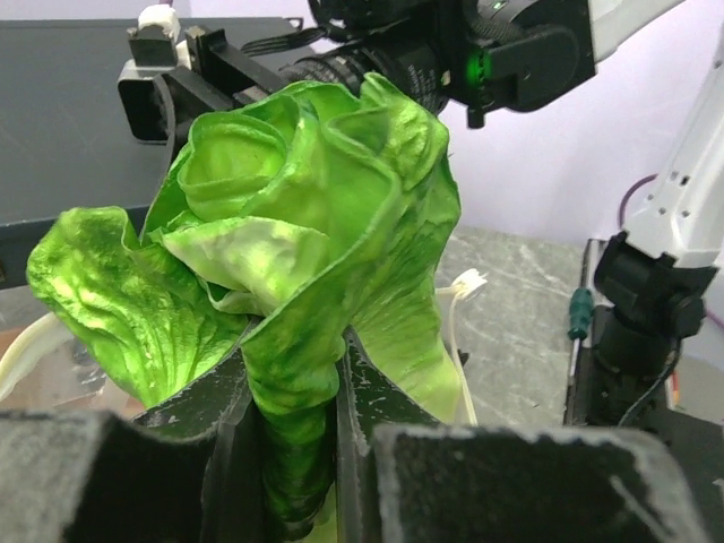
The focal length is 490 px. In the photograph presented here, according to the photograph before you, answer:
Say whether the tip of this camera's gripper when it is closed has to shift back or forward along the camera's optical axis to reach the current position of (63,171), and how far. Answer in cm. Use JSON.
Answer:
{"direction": "forward", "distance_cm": 10.7}

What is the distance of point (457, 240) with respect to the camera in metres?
0.769

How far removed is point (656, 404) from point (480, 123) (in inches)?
14.38

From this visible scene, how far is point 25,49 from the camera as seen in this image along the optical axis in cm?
35.6

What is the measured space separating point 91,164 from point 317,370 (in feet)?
0.774

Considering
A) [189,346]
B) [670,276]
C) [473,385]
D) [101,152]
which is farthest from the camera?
[473,385]

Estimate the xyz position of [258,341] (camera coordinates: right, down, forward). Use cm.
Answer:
(-1.9, 1.2, 8.6)

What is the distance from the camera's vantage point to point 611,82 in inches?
25.69

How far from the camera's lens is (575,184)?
2.427ft

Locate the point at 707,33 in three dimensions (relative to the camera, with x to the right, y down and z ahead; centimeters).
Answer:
(40.1, -27.8, 59.3)

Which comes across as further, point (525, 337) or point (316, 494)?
point (525, 337)

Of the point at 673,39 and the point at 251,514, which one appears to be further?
the point at 673,39

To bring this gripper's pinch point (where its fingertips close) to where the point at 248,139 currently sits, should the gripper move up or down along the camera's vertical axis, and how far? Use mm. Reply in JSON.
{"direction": "up", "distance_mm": 50}

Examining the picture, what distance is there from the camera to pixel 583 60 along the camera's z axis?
0.897 ft

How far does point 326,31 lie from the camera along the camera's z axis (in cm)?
25.1

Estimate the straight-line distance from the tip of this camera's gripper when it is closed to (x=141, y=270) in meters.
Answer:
0.054

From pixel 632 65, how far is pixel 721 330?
1.116 ft

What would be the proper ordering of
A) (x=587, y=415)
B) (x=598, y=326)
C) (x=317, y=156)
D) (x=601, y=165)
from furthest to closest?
(x=601, y=165), (x=598, y=326), (x=587, y=415), (x=317, y=156)

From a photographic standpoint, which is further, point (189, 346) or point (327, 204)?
point (189, 346)

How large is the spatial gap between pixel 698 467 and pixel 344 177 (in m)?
0.475

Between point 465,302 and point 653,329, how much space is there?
8.55 inches

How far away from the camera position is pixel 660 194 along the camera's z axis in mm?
429

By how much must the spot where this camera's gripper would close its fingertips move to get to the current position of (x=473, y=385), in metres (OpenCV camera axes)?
(0.130, 0.099, 0.364)

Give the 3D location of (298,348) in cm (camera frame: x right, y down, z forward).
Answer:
(-1.2, 1.4, 8.9)

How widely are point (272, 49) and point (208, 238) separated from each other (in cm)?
15.4

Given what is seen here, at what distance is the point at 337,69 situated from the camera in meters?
0.231

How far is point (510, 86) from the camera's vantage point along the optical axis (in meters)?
0.262
